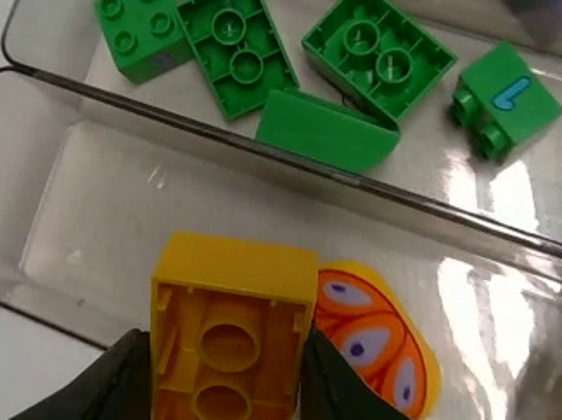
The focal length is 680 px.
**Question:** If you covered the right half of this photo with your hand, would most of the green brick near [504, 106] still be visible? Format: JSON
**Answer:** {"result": "no"}

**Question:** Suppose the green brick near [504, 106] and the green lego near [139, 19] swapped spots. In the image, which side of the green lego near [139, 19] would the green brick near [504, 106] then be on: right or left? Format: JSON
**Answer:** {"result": "left"}

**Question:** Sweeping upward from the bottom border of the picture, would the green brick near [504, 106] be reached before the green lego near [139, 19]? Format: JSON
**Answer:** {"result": "yes"}

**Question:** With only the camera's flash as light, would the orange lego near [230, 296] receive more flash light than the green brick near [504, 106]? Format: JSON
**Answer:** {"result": "yes"}

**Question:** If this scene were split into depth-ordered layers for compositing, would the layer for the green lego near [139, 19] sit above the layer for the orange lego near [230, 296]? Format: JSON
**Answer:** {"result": "no"}

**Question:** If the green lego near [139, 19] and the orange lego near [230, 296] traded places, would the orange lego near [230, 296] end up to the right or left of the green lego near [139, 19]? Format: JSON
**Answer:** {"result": "left"}

